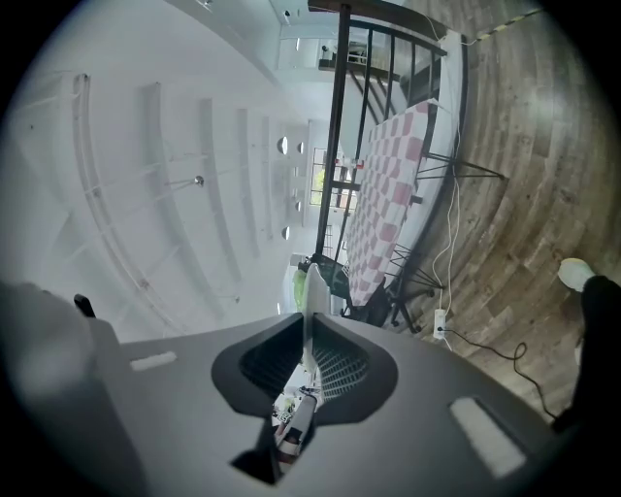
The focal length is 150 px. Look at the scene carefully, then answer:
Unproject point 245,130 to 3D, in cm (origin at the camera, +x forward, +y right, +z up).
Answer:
(372.0, -205.9, 359.9)

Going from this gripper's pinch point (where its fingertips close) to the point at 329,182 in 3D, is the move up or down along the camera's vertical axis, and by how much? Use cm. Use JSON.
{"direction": "up", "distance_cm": 58.5}

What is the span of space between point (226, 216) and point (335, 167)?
3956 mm

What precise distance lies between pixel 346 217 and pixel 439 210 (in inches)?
34.23

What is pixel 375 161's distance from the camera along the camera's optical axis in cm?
77.0

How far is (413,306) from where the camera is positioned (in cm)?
126.8

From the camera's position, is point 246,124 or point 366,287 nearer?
point 366,287

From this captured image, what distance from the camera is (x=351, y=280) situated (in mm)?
1078

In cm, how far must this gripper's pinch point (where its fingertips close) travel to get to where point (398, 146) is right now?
71.5

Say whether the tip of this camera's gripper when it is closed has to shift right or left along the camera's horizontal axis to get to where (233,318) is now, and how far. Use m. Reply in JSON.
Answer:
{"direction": "left", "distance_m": 2.528}

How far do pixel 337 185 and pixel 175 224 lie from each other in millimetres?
3103

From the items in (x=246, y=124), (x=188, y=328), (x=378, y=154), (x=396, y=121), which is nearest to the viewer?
(x=396, y=121)

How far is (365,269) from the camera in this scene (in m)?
0.814

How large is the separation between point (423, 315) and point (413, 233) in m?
0.826

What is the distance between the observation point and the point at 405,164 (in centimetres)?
46.7

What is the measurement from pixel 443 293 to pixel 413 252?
0.510 m

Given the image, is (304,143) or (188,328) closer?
(188,328)

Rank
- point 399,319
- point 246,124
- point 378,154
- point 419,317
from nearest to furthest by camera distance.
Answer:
point 378,154
point 419,317
point 399,319
point 246,124

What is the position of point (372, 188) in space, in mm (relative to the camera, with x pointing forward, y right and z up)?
(821, 367, 339)

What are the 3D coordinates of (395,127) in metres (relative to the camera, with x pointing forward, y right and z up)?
(0.505, 0.379, 0.528)

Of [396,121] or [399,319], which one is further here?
[399,319]

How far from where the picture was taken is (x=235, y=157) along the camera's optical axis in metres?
3.719

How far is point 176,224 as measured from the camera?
2291 mm

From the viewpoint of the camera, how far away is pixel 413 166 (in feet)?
1.484

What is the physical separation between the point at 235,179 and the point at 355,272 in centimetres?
453.3

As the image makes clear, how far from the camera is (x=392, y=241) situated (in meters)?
0.642

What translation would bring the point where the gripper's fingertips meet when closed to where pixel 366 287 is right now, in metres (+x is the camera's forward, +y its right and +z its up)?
(0.728, 0.337, -0.206)
